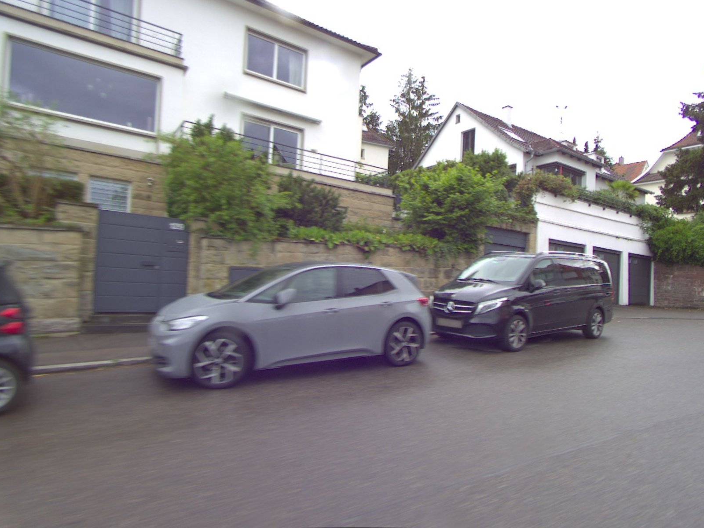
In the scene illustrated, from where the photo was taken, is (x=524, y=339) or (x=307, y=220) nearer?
(x=524, y=339)

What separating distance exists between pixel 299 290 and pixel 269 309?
1.80m

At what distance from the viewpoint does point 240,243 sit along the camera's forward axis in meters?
9.90

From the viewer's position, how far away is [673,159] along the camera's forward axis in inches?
973

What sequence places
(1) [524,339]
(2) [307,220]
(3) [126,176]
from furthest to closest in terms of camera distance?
(3) [126,176]
(2) [307,220]
(1) [524,339]

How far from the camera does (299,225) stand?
1133 cm

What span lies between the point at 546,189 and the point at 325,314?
557 inches

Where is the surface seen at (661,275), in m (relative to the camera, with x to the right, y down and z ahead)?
(15.20, 0.53, 21.07)

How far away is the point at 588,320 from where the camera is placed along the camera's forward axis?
386 inches

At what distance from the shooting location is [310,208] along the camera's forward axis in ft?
39.2

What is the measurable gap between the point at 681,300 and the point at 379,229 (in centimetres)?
1596

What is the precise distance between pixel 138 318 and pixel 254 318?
4715mm

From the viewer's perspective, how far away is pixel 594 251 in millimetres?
18761

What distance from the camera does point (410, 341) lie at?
272 inches

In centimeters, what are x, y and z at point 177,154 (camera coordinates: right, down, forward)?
(-410, -247, 1029)

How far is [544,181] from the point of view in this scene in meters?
16.6

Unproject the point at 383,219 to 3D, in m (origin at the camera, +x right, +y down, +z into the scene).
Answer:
(1.19, -1.63, 16.40)

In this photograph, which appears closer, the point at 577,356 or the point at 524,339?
the point at 577,356

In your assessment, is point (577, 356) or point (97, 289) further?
point (97, 289)

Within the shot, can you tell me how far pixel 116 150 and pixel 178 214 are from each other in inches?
198

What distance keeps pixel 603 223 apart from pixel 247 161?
1640 cm

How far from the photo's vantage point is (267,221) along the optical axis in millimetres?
10549

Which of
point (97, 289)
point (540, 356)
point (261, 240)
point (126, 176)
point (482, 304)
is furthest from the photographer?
point (126, 176)
